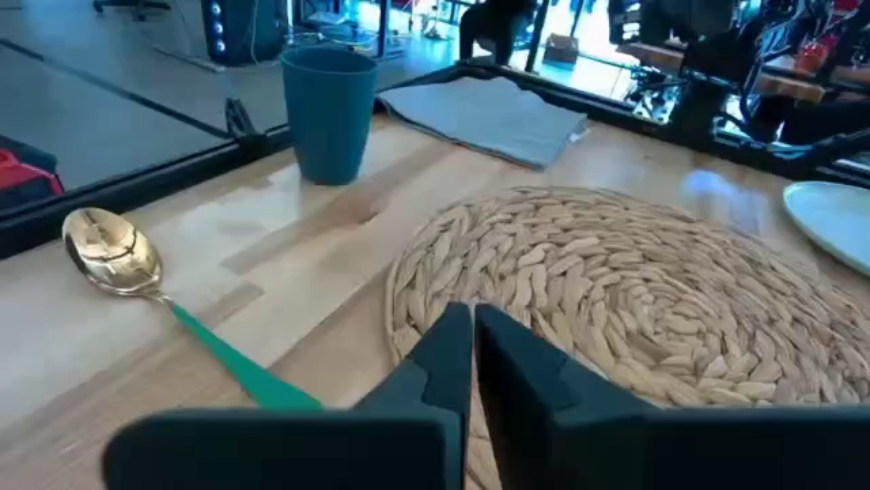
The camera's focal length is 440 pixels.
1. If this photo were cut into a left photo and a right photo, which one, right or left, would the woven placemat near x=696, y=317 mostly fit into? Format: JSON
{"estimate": "right"}
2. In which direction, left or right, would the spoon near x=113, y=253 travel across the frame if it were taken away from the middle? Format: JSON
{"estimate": "left"}
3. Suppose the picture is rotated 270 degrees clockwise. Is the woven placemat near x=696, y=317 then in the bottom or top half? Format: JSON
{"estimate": "top"}
